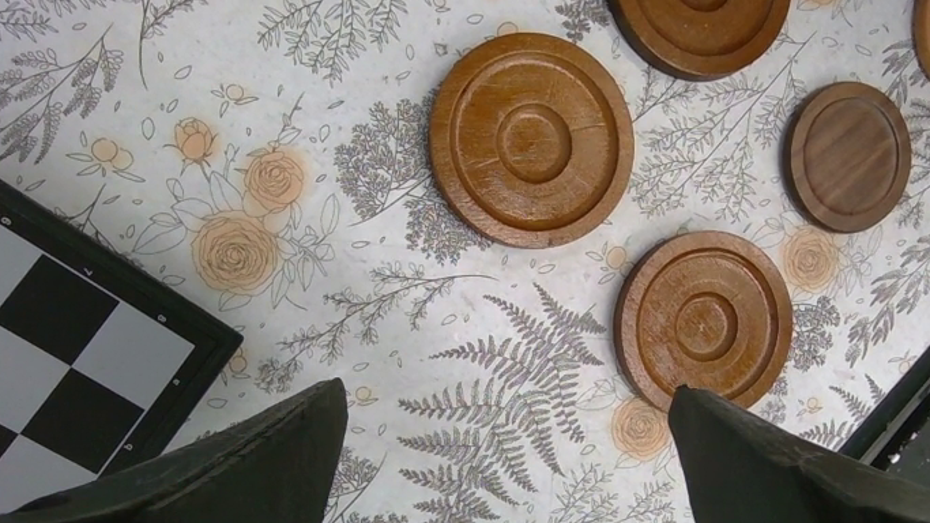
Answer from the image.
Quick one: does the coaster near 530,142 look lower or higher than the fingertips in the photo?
Higher.
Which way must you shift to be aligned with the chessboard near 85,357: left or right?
Left.
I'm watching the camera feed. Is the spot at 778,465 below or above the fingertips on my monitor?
Below.
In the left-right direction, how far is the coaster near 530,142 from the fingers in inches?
0.3 in to the right.
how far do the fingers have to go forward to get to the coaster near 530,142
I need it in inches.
7.5 in.
